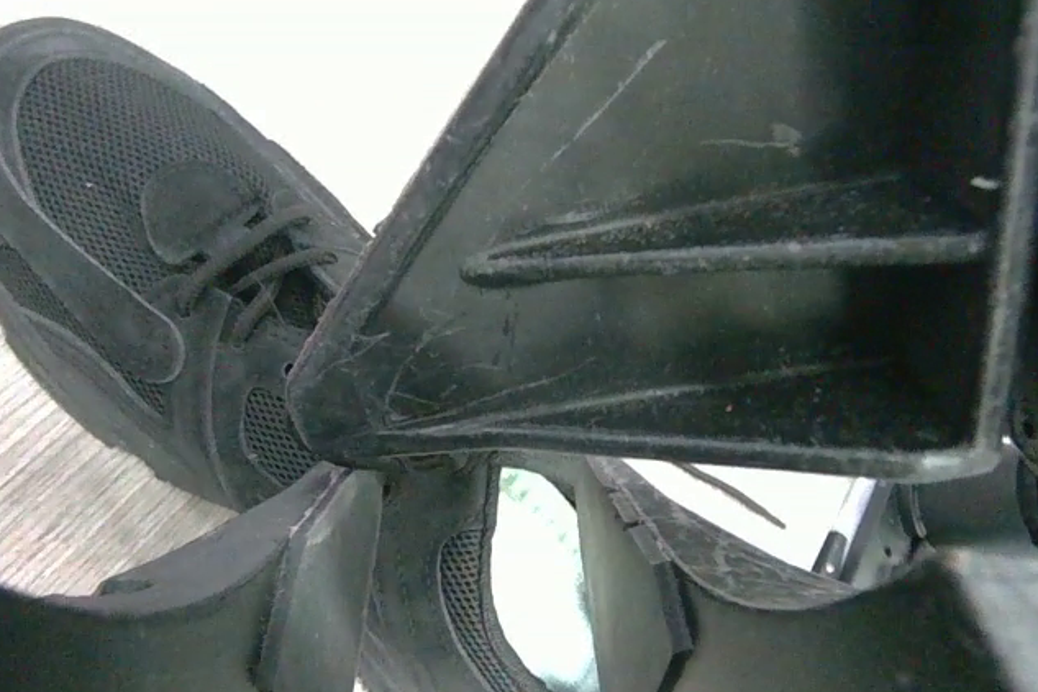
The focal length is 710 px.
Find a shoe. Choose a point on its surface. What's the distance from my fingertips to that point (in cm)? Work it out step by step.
Where the fingertips would meet: pixel (473, 458), depth ≈ 14.9 cm
Shoe: pixel (158, 250), depth ≈ 17.2 cm
Ahead = object depth - fingertip depth = 17.2 - 14.9 = 2.3 cm
Right of the fingertips ≈ -7.7 cm
Down from the fingertips ≈ -4.8 cm
Distance = √(ahead² + right² + down²) = √(2.3² + (-7.7)² + (-4.8)²) = 9.4 cm
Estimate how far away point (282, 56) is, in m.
0.276
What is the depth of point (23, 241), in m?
0.172
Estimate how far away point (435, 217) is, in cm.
7.6
